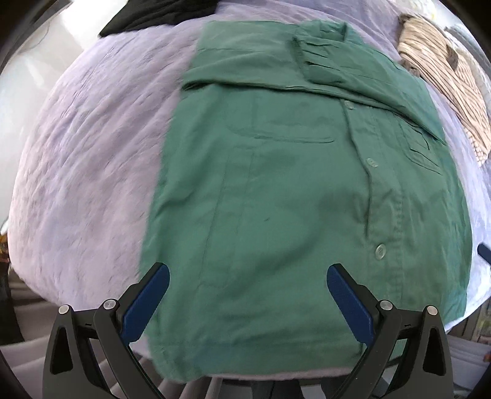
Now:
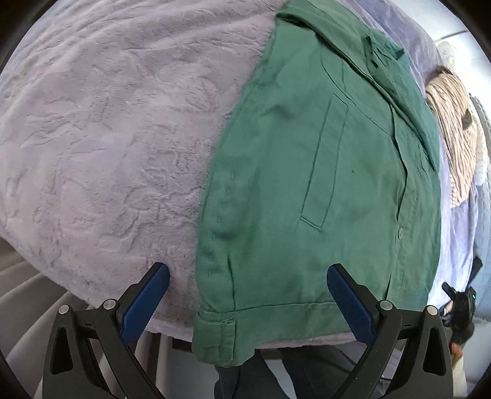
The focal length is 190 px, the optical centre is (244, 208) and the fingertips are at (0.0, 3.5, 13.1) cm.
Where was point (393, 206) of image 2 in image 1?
[356, 226]
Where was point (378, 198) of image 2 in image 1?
[317, 230]
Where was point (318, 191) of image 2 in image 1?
[216, 258]
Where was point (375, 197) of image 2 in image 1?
[309, 232]
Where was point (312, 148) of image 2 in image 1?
[209, 219]
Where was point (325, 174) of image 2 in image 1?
[223, 238]
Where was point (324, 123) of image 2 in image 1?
[222, 187]
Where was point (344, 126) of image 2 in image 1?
[249, 175]
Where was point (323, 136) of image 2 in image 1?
[221, 201]
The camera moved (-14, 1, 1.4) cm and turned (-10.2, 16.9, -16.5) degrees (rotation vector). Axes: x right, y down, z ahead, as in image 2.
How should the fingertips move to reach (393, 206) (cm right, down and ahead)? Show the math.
Same point in image 1: (356, 226)
Lens distortion: too large to triangulate
Estimated depth ≈ 18.7 cm
Right of the camera ≈ 19.2 cm
Down from the camera ≈ -0.2 cm
Offset = (right, down, depth) − fingertips = (19.2, -0.2, 18.7) − (0.0, 3.5, 13.1) = (19.2, -3.7, 5.6) cm
Between the fingers? no
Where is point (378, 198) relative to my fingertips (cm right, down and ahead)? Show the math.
Same point in image 1: (317, 230)
Lens distortion: too large to triangulate
Estimated depth ≈ 17.2 cm
Right of the camera ≈ 14.9 cm
Down from the camera ≈ -1.1 cm
Offset = (right, down, depth) − fingertips = (14.9, -1.1, 17.2) − (0.0, 3.5, 13.1) = (14.9, -4.6, 4.1) cm
Between the fingers? no
